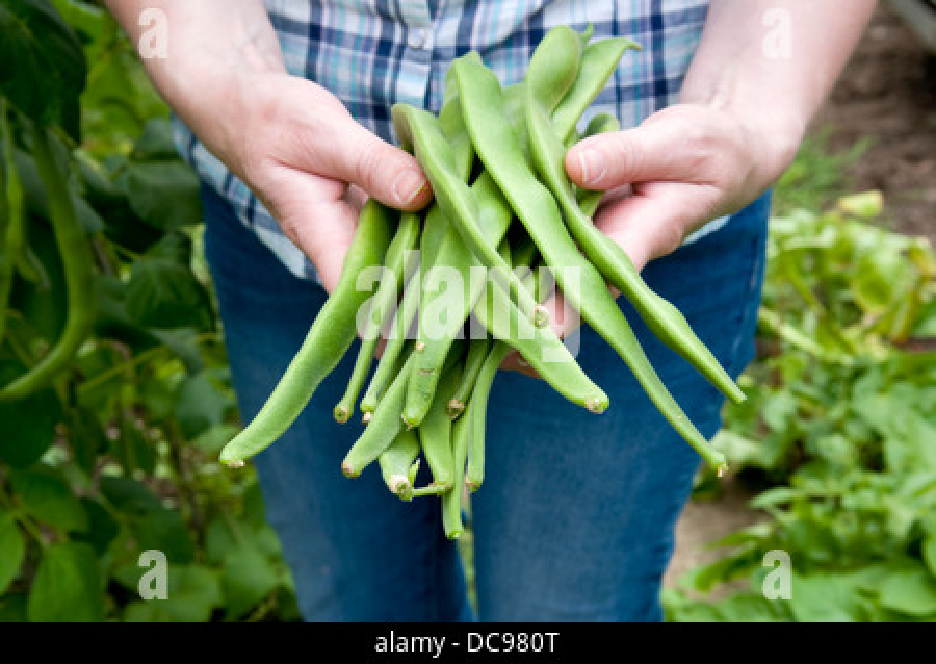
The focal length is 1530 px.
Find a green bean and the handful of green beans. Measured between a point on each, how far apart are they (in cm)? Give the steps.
Green bean: pixel (558, 238), depth ≈ 82.3 cm
Handful of green beans: pixel (479, 282), depth ≈ 81.5 cm
Difference in the image plane ≈ 4.9 cm
Depth difference = 82.3 − 81.5 = 0.8 cm
Distance = √(difference in the image plane² + depth difference²) = √(4.9² + 0.8²) = 5.0 cm
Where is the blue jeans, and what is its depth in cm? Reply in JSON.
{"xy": [541, 454], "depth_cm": 107.3}
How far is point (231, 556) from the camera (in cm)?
148.1
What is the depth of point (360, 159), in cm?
85.3
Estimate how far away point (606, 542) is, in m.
1.114
